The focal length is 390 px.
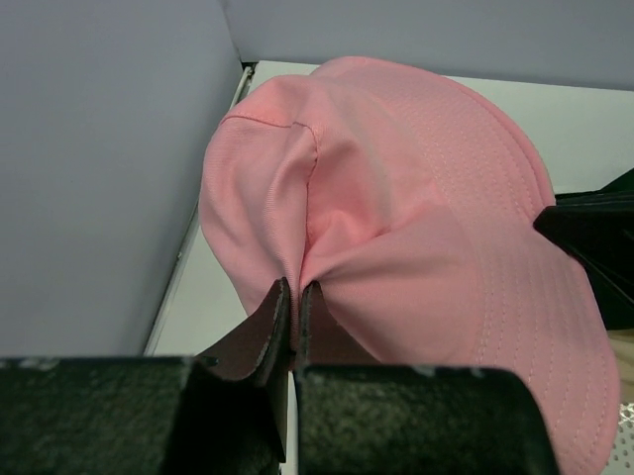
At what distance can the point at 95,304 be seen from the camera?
0.483 metres

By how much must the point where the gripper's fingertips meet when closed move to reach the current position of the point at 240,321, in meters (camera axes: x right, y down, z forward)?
(-0.101, 0.095, 0.403)

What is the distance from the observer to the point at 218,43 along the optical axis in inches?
26.47

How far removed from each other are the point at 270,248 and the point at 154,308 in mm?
518

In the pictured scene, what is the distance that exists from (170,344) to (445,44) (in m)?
0.642

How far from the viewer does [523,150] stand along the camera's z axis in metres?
0.200

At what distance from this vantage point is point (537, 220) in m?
0.191

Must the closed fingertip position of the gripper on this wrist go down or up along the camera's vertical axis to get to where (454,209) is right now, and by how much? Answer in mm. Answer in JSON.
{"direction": "up", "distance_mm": 33}

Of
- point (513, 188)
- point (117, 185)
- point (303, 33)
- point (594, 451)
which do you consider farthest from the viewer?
point (303, 33)

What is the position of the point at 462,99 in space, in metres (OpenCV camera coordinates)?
(0.082, -0.079, 0.216)

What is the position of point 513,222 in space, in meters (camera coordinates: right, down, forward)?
(0.097, -0.010, 0.190)

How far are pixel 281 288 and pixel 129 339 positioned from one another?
517 millimetres

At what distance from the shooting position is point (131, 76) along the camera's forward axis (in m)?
0.479

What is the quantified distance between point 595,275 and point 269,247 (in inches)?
6.16

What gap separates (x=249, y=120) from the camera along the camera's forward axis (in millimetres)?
168

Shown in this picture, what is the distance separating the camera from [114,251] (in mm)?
500

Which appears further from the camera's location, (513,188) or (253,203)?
(513,188)

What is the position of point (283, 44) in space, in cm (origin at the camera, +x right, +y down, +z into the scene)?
(-5.7, -36.5, 71.3)

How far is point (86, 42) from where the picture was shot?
40.4 cm

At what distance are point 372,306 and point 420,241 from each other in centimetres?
3.5

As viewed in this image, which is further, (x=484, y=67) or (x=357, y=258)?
(x=484, y=67)

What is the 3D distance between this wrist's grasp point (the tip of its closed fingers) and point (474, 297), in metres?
0.076

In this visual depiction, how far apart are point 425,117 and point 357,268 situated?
0.356 ft

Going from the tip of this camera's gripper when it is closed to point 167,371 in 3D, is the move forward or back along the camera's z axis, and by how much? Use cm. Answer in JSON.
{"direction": "back", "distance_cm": 11.7}

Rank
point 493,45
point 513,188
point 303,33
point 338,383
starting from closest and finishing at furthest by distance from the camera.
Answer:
point 338,383, point 513,188, point 493,45, point 303,33

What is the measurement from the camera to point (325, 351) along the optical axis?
0.080 m

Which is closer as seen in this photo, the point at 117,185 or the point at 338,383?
the point at 338,383
